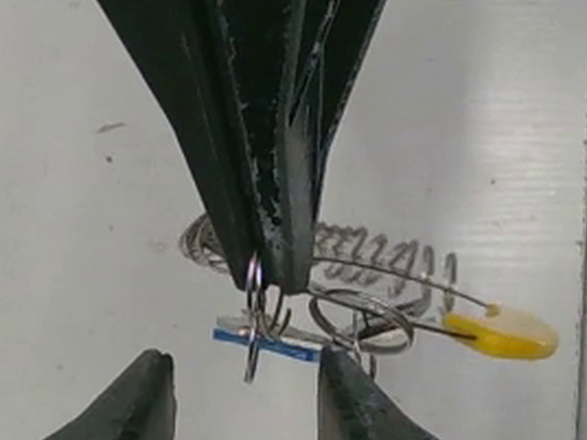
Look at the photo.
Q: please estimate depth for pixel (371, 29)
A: Around 17.0 cm.
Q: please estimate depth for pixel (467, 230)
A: Around 39.8 cm.
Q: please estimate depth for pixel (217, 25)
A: Around 13.0 cm.
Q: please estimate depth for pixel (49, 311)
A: Around 44.0 cm.
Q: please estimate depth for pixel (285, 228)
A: Around 15.2 cm.
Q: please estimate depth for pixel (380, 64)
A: Around 41.4 cm.
